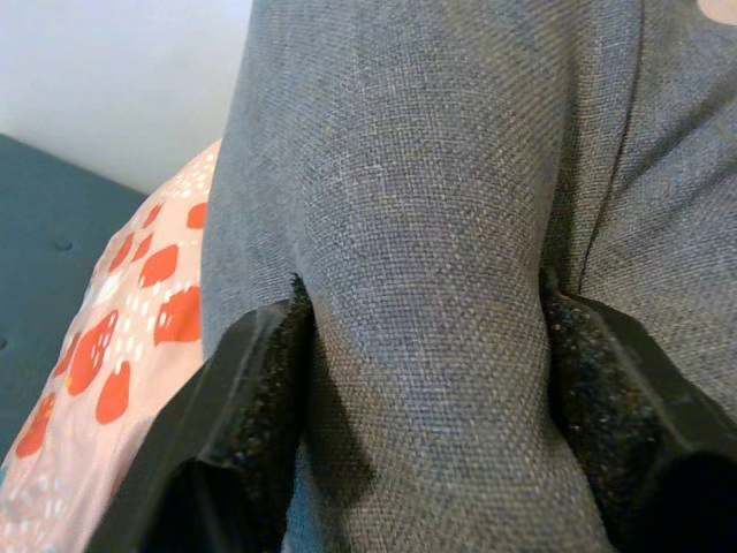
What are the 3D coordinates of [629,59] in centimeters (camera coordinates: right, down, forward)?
(5.9, -4.8, 10.6)

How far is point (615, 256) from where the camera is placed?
0.10 meters

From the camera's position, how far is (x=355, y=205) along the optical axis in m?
0.08

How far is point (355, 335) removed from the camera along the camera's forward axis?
0.08 meters

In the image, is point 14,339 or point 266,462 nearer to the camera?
point 266,462

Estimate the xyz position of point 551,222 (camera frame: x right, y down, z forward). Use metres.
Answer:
(0.040, -0.011, 0.104)

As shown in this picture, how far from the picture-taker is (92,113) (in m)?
0.89

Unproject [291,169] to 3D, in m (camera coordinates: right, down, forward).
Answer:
(-0.017, -0.022, 0.100)

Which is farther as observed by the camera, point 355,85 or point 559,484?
point 355,85

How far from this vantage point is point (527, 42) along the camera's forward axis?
88 millimetres

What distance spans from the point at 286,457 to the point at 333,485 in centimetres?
1.1

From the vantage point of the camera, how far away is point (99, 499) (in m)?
0.38

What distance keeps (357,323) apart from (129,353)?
1.374 ft

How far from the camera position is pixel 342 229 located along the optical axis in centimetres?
8.2

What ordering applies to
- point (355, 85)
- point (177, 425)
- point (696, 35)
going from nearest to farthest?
point (177, 425)
point (355, 85)
point (696, 35)

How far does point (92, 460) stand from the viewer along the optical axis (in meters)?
0.39

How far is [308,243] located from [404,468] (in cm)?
4.5

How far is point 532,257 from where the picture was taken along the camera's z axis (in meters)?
0.08

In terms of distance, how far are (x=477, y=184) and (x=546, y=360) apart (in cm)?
3.1

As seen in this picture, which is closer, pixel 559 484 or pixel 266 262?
pixel 559 484

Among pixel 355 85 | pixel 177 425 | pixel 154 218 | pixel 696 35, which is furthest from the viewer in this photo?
pixel 154 218

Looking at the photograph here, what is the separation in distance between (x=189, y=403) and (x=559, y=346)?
0.06 meters

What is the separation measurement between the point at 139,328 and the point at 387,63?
42.8cm
